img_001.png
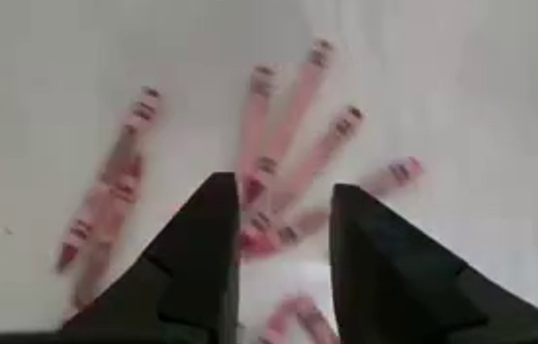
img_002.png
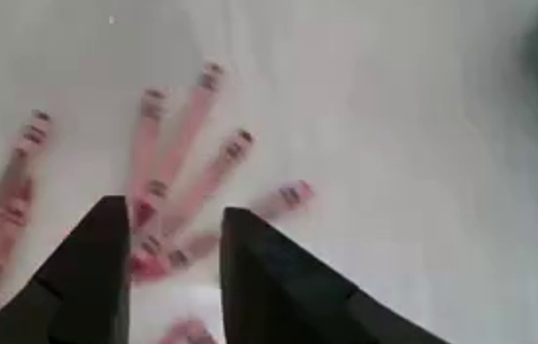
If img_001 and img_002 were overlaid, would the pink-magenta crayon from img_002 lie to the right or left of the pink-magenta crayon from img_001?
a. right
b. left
b. left
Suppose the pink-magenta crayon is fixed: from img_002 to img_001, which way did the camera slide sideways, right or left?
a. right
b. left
b. left
